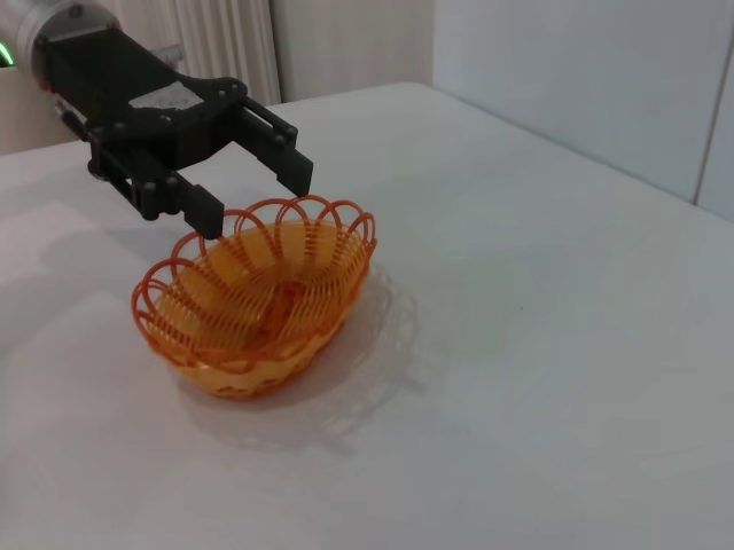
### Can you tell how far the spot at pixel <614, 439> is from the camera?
Depth: 32.4 cm.

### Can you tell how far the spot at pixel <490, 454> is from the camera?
Depth: 31.9 cm.

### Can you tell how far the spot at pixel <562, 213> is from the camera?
Depth: 52.6 cm.

